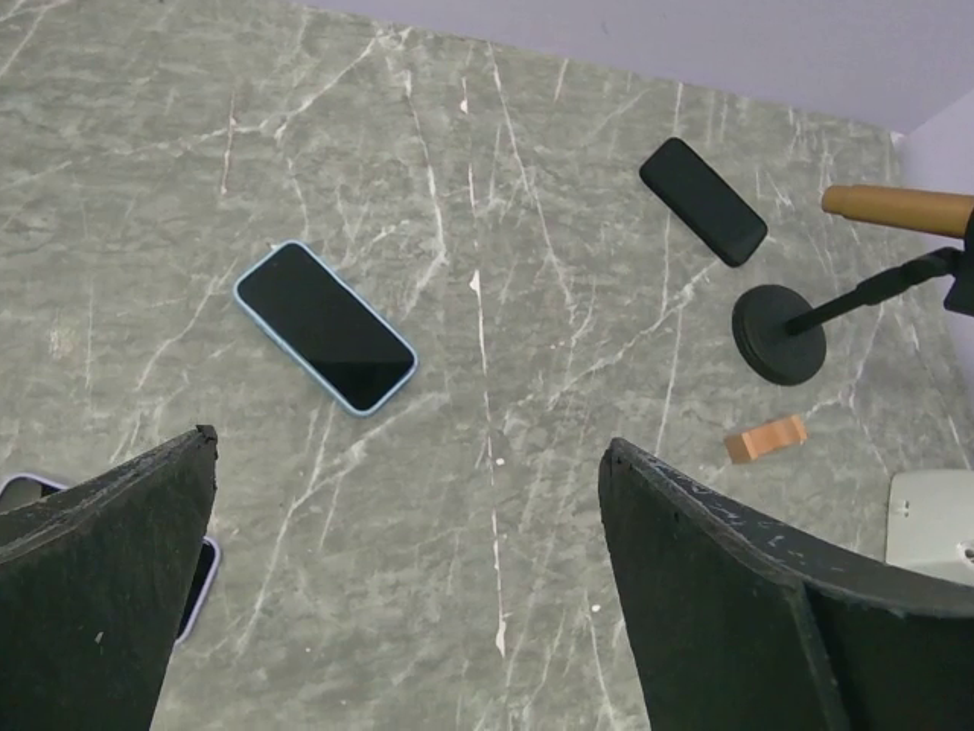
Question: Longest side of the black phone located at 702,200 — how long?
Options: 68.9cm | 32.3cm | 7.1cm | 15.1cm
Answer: 15.1cm

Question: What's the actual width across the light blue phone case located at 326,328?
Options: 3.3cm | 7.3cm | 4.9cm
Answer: 7.3cm

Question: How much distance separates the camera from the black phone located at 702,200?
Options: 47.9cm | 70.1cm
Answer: 70.1cm

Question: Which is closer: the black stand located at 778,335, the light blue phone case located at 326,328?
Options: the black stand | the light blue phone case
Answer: the light blue phone case

